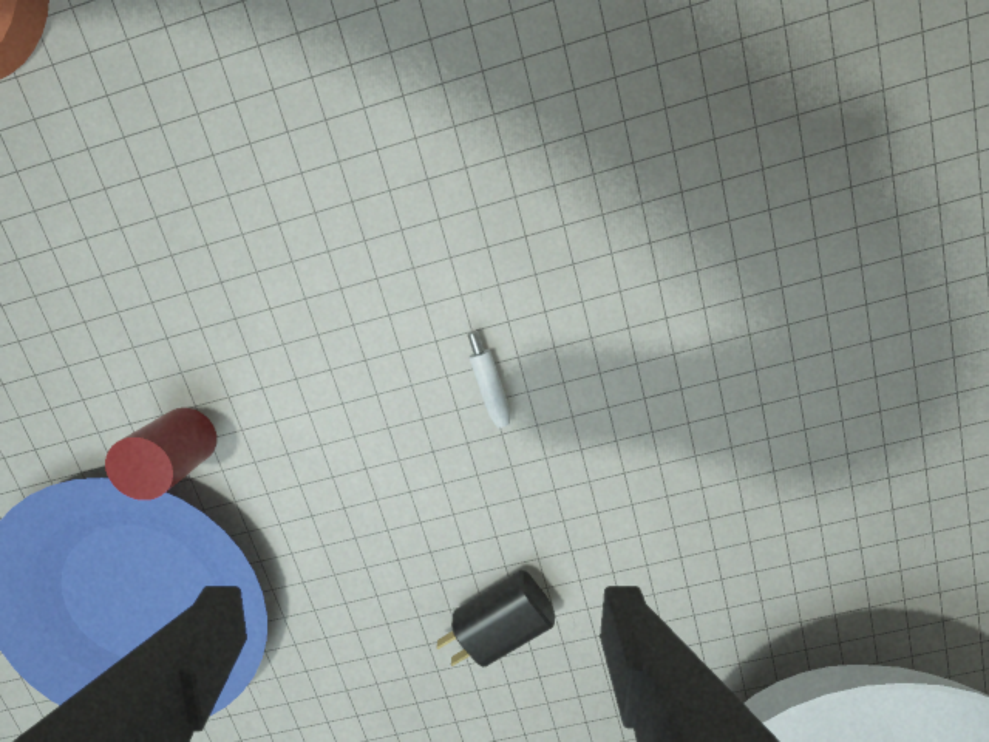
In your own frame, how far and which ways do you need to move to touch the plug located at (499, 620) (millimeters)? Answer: Right by 22 millimetres, down by 122 millimetres, forward by 139 millimetres
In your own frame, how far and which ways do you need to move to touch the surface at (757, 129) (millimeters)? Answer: Right by 135 millimetres, up by 109 millimetres, forward by 171 millimetres
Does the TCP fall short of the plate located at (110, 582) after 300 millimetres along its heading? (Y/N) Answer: N
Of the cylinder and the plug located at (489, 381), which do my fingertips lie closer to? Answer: The plug
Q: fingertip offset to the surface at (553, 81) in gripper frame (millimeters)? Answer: Right by 46 millimetres, up by 129 millimetres, forward by 177 millimetres
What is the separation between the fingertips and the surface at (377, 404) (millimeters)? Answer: Roughly 177 millimetres
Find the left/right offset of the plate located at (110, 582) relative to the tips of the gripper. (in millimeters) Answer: Left by 187 millimetres
